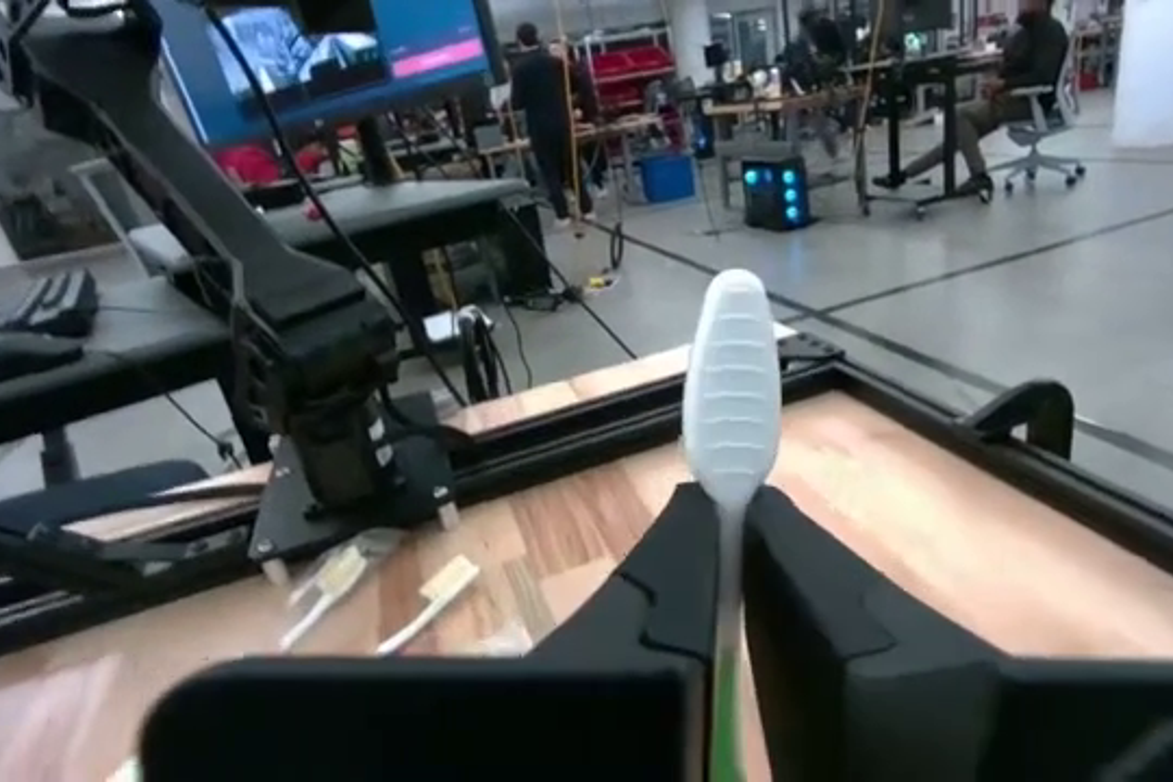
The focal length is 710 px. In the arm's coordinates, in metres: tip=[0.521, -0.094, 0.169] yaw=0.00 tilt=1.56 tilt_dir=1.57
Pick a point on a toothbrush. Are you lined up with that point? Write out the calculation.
Toothbrush: at (735, 370)
Going straight down, the gripper lands at: (729, 513)
Error right in the image ≈ 0.004 m
Error up in the image ≈ 0.002 m
Image right, in the arm's axes = (cos(yaw), sin(yaw)) = (cos(0.00), sin(0.00)) = (1.000, 0.000)
Image up, in the arm's axes = (-sin(yaw), cos(yaw)) = (0.000, 1.000)
Move = error right · image right + error up · image up = 0.004 · (1.000, 0.000) + 0.002 · (0.000, 1.000) = (0.004, 0.002) m
Goal = tip + move = (0.521, -0.094) + (0.004, 0.002) = (0.525, -0.092) m
Distance to move = √(0.004² + 0.002²) = 0.004 m
Lined up (within 0.02 m)? 0.004 < 0.02, so yes
